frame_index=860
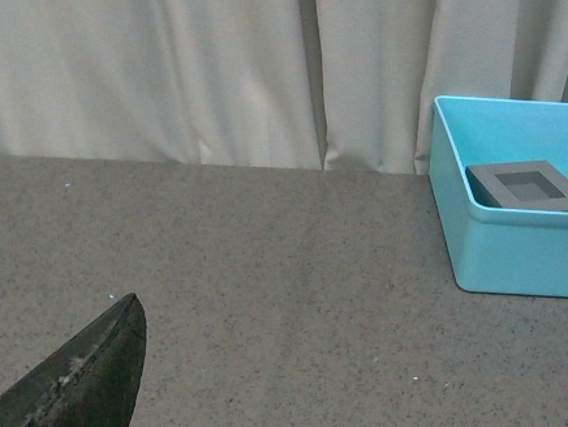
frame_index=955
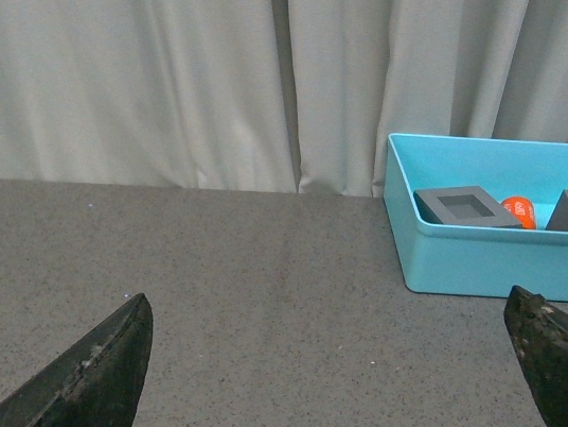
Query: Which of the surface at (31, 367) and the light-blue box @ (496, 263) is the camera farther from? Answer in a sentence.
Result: Of the two, the surface at (31, 367) and the light-blue box @ (496, 263), the farther is the light-blue box @ (496, 263).
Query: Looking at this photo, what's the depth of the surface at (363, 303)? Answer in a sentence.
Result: The range from the camera to the surface at (363, 303) is 0.475 metres.
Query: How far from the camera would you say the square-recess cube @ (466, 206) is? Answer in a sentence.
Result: Relative to the camera, the square-recess cube @ (466, 206) sits at a depth of 0.509 metres.
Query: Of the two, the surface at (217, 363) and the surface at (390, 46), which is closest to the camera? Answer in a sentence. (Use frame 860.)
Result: Out of the surface at (217, 363) and the surface at (390, 46), closest to the camera is the surface at (217, 363).
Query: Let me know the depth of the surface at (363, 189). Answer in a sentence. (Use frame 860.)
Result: The depth of the surface at (363, 189) is 0.647 metres.
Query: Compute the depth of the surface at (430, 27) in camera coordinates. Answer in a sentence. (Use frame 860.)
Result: The surface at (430, 27) is at a depth of 0.579 metres.
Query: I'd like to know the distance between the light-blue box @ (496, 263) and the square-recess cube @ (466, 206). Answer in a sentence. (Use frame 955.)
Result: The light-blue box @ (496, 263) and the square-recess cube @ (466, 206) are 0.084 metres apart.
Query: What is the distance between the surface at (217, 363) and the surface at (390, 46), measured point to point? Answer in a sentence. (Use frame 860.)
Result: A straight line from the surface at (217, 363) to the surface at (390, 46) would be 0.394 metres long.
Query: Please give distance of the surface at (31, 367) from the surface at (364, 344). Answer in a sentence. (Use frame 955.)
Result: A straight line from the surface at (31, 367) to the surface at (364, 344) would be 0.320 metres long.
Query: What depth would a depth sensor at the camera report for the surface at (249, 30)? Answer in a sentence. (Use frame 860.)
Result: In camera coordinates, the surface at (249, 30) has a depth of 0.583 metres.
